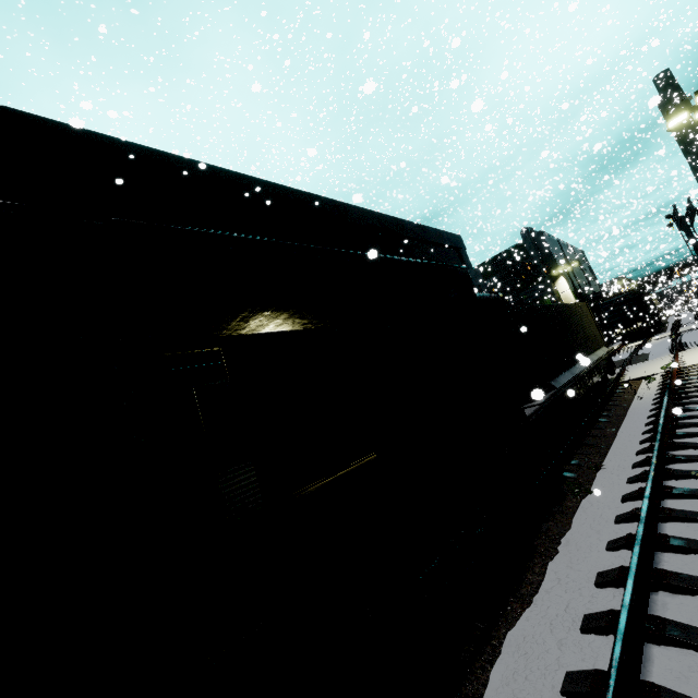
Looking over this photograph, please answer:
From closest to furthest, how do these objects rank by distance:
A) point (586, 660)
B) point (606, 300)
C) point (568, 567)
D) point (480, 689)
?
point (586, 660)
point (480, 689)
point (568, 567)
point (606, 300)

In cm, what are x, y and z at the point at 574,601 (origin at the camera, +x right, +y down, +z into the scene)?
(254, 285, 394)

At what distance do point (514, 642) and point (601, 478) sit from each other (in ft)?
15.4

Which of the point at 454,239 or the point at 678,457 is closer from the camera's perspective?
the point at 678,457

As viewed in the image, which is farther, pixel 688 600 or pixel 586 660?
pixel 688 600

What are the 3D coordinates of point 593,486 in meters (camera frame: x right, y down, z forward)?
(4.78, 2.69, 6.82)

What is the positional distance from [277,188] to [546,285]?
36.2m

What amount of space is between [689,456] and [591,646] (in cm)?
496

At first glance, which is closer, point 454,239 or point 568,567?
point 568,567

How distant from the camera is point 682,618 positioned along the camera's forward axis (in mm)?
3223

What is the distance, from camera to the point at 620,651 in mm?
2801

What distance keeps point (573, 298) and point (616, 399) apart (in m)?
30.4

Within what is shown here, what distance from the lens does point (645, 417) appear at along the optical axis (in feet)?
32.2

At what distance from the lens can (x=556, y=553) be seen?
509 centimetres

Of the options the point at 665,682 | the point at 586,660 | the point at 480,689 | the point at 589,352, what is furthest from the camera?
the point at 589,352

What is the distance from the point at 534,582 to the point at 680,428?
619 centimetres

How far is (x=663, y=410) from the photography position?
8719 millimetres

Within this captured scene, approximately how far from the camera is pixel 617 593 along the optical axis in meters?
3.77

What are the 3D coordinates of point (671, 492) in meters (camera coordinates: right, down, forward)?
(4.82, 2.14, 5.22)

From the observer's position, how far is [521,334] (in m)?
9.90

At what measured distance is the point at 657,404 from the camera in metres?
10.5

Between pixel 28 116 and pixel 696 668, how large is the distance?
13033mm

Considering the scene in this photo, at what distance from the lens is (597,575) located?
4129 mm
